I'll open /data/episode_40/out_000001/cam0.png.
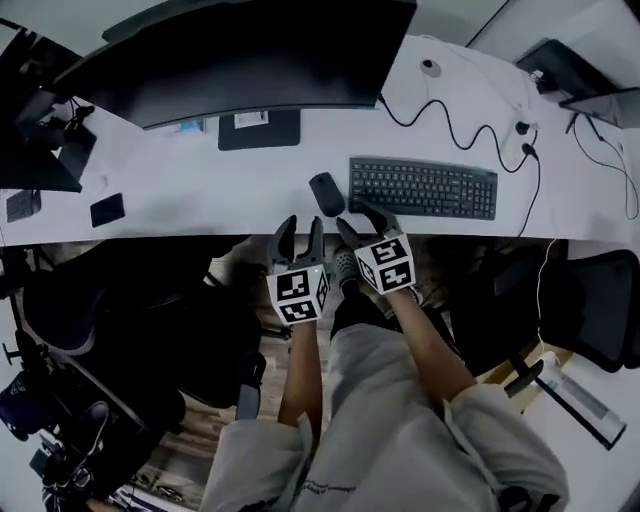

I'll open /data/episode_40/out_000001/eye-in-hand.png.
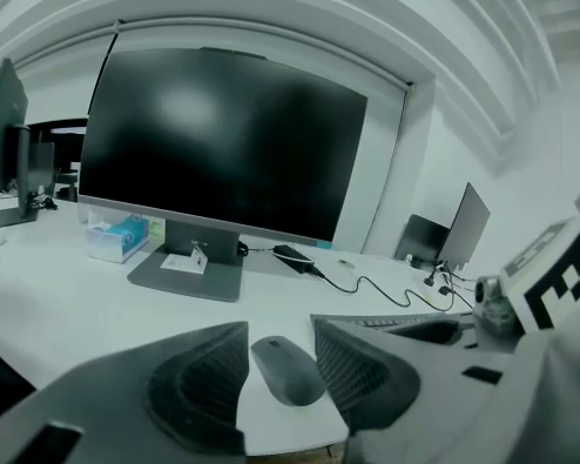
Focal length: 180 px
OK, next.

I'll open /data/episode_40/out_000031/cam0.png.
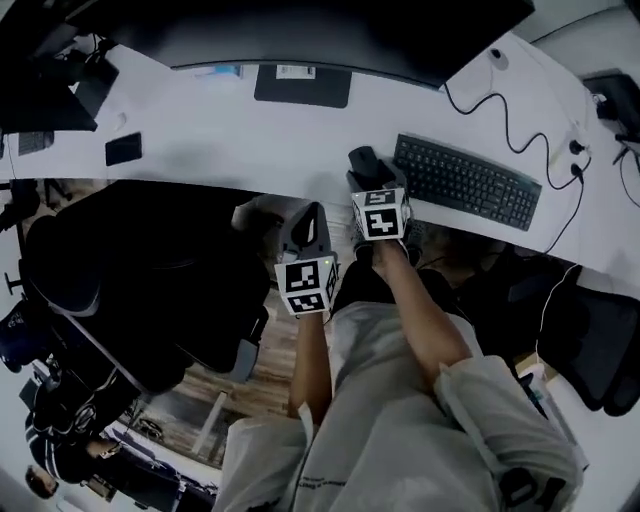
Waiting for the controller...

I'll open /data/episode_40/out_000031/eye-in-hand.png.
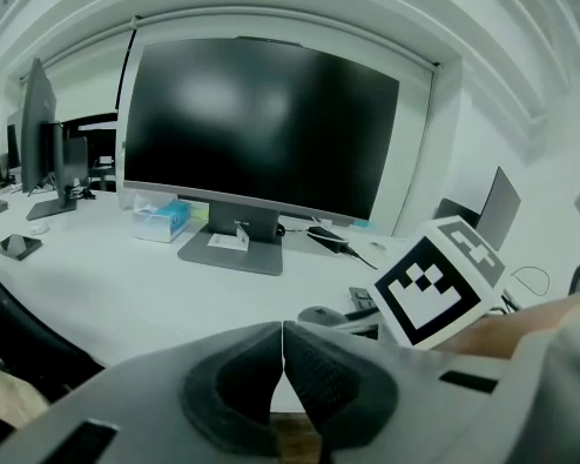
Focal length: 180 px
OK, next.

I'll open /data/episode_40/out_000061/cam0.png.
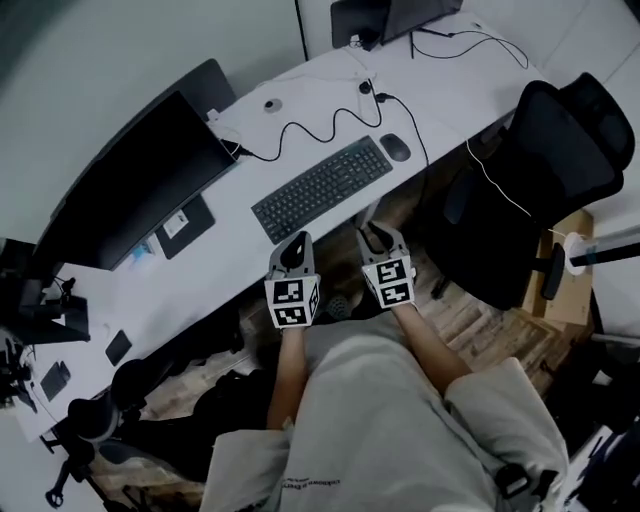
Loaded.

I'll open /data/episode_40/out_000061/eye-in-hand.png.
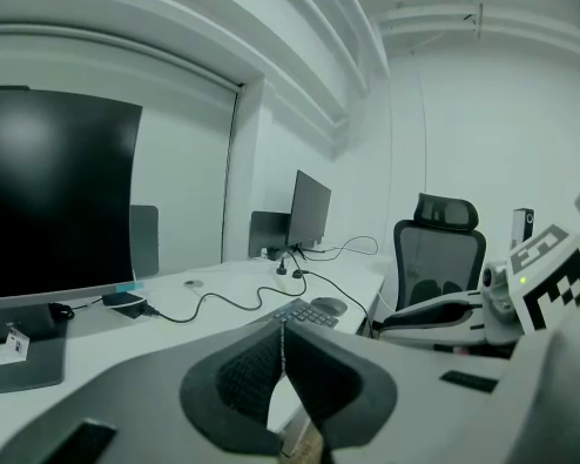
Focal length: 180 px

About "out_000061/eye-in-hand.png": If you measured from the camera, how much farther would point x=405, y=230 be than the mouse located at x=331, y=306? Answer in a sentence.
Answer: The camera's distance to point x=405, y=230 is greater than its distance to the mouse located at x=331, y=306 by 12.1 inches.
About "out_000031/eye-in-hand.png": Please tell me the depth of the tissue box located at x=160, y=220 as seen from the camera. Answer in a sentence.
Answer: The distance from the camera to the tissue box located at x=160, y=220 comes out to 12.9 inches.
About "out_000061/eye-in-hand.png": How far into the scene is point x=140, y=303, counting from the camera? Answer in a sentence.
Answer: The z-distance from the camera to point x=140, y=303 is 12.7 inches.
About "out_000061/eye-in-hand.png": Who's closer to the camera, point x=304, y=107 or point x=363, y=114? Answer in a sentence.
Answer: From the camera's viewpoint, the closer of point x=304, y=107 and point x=363, y=114 is point x=304, y=107.
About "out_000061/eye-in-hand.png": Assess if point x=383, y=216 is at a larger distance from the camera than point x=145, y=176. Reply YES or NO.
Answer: YES
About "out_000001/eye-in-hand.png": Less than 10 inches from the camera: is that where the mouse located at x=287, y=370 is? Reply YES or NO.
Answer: YES
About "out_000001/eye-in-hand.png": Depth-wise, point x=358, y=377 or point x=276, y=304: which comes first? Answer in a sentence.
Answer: Looking at point x=358, y=377 and point x=276, y=304, what sits nearer the lens is point x=358, y=377.
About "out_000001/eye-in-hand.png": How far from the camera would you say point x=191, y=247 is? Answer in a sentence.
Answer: Measured from the camera, point x=191, y=247 is 14.5 inches away.
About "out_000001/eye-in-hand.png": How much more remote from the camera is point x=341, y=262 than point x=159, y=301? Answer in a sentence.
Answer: The depth of point x=341, y=262 minus the depth of point x=159, y=301 comes out to 15.7 inches.
